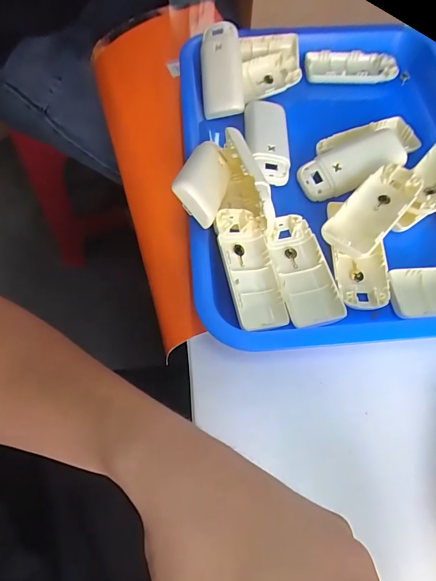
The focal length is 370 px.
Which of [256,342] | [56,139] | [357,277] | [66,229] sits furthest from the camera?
[66,229]

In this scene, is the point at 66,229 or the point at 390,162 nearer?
the point at 390,162

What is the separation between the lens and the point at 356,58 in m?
0.444

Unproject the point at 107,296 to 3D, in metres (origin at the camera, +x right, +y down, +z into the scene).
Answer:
(-0.408, 0.022, 1.381)

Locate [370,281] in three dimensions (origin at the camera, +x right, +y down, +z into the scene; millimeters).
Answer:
(133, -8, 324)

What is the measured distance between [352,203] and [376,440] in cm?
19.9

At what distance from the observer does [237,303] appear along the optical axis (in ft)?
0.945

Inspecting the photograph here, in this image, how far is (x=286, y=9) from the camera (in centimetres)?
47.6

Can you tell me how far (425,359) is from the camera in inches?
11.86

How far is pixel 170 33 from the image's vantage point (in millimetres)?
492

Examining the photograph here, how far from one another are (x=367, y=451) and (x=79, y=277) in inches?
48.48

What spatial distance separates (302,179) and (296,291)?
0.120 m

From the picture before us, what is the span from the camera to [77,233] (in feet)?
3.967

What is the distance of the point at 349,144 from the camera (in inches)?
14.47

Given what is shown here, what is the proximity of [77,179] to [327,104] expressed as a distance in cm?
77.3

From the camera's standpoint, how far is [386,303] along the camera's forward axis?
31.0 cm

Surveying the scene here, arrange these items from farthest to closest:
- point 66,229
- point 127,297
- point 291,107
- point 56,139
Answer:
point 127,297
point 66,229
point 56,139
point 291,107

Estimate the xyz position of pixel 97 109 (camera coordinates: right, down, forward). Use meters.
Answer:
(-0.203, -0.306, 0.632)

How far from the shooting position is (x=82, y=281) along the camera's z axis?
1345 mm

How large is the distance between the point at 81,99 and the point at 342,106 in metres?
0.437

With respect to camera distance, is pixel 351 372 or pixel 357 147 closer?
pixel 351 372

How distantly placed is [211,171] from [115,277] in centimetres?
107.3

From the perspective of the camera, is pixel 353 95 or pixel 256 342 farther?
pixel 353 95
